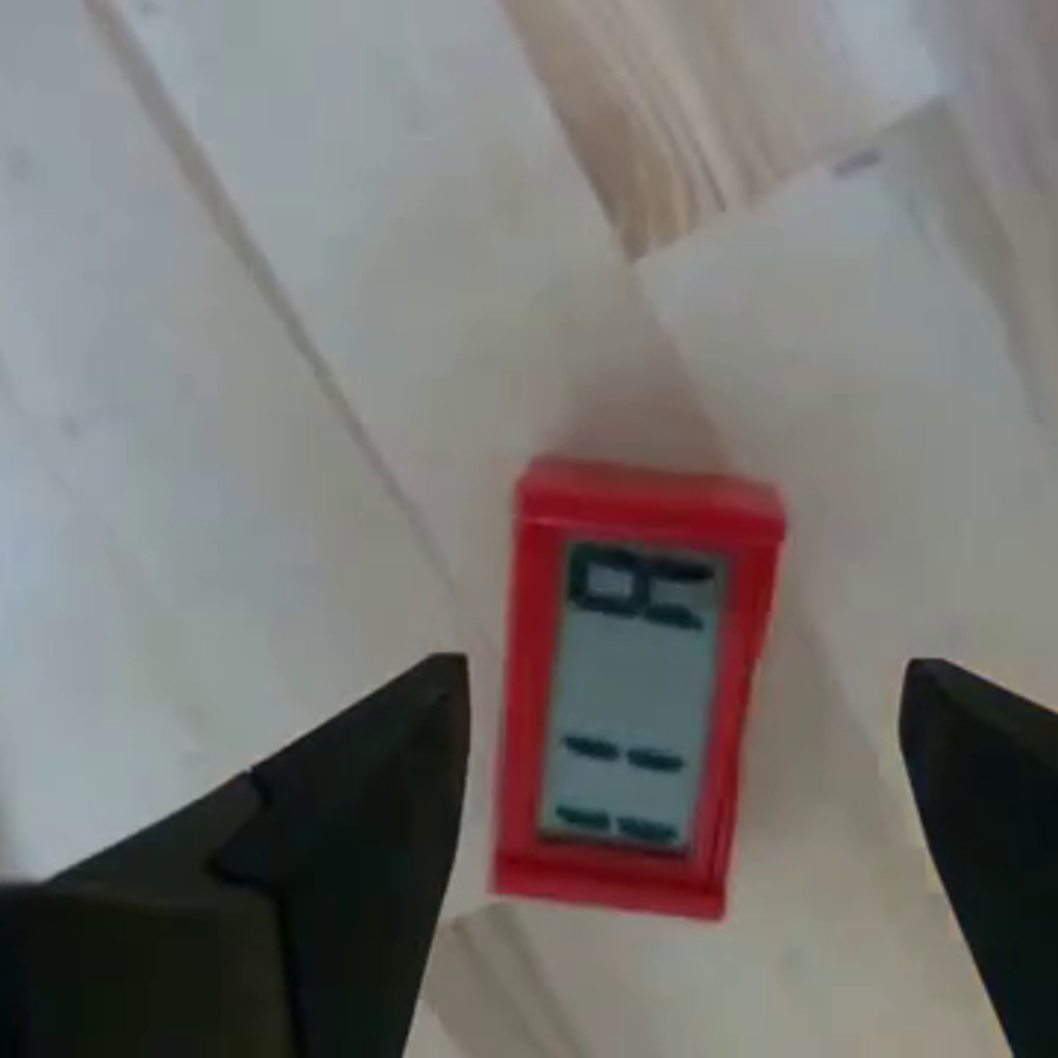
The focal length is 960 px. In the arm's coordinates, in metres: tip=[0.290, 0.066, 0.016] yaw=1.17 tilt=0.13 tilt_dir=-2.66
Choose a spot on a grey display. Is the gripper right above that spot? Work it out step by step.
Grey display: at (639, 721)
Going straight down, the gripper lands at: (691, 635)
Offset right in the picture ~ -0.007 m
Offset up in the picture ~ -0.013 m
Picture right, in the arm's axes = (cos(yaw), sin(yaw)) = (cos(1.17), sin(1.17)) = (0.390, 0.921)
Picture up, in the arm's axes = (-sin(yaw), cos(yaw)) = (-0.921, 0.390)
Move = offset right * picture right + offset up * picture up = -0.007 * (0.390, 0.921) + (-0.013) * (-0.921, 0.390) = (0.009, -0.012) m
Goal = tip + move = (0.290, 0.066) + (0.009, -0.012) = (0.299, 0.054) m
Length of the move = sqrt(0.009**2 + (-0.012)**2) = 0.015 m
Lined up (within 0.02 m)? 0.015 < 0.02, so yes
